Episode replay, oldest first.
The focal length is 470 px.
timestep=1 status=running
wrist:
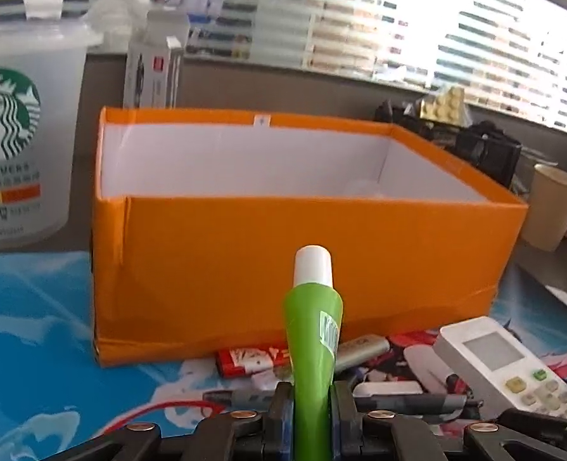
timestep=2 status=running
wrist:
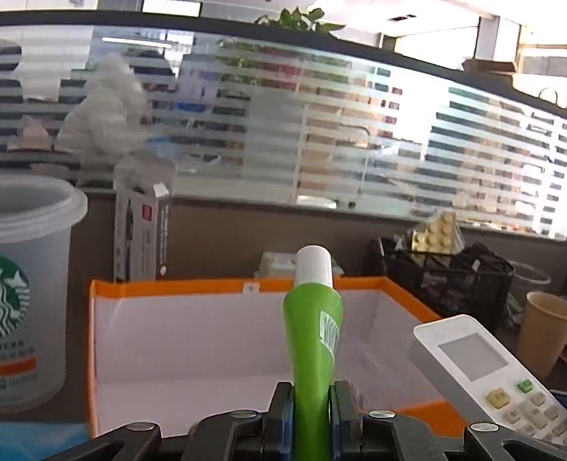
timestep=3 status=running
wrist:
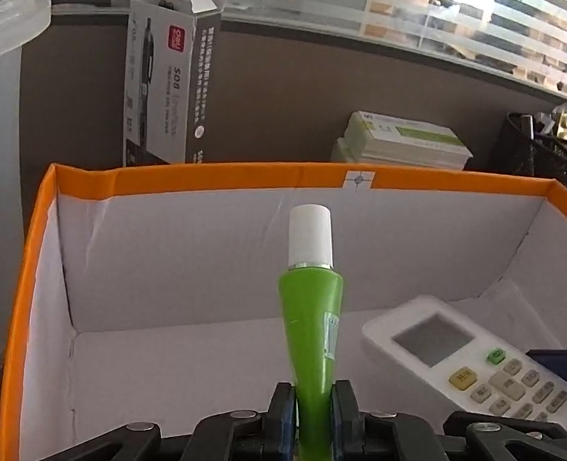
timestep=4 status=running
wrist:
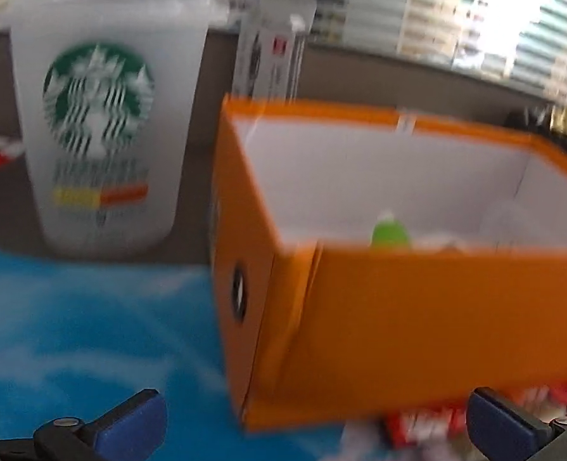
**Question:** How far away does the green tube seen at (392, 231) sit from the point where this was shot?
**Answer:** 337 mm.

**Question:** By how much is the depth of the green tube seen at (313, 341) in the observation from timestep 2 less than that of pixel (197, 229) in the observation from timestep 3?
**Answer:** 81 mm.

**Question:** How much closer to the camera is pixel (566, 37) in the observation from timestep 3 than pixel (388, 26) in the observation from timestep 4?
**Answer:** 123 mm.

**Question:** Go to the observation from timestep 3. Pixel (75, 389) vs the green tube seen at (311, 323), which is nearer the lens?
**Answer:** The green tube seen at (311, 323).

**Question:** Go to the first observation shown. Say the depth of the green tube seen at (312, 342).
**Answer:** 136 mm.

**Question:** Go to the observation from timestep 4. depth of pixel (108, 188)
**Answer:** 292 mm.

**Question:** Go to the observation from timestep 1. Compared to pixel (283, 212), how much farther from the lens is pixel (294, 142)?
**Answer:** 198 mm.

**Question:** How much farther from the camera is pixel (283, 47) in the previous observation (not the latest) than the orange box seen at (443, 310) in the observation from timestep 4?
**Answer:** 169 mm.

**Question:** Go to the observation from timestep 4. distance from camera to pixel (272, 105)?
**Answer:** 324 mm.

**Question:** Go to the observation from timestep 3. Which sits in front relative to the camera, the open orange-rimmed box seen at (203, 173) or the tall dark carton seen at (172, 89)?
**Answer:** The open orange-rimmed box.

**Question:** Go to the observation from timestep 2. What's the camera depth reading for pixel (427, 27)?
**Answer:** 5270 mm.

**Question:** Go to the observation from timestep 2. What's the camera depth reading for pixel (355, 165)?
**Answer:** 604 mm.

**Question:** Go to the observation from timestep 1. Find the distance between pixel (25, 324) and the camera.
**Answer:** 270 mm.

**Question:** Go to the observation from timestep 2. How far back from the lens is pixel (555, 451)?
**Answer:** 73 mm.

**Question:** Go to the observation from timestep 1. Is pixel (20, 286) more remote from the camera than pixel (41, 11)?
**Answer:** Nope.

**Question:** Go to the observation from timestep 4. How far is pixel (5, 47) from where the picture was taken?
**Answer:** 461 mm.

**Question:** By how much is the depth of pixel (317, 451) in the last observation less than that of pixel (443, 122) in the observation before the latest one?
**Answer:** 200 mm.

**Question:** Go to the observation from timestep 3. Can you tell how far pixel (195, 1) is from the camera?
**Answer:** 269 mm.

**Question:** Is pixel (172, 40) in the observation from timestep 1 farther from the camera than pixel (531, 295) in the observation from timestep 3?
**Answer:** Yep.

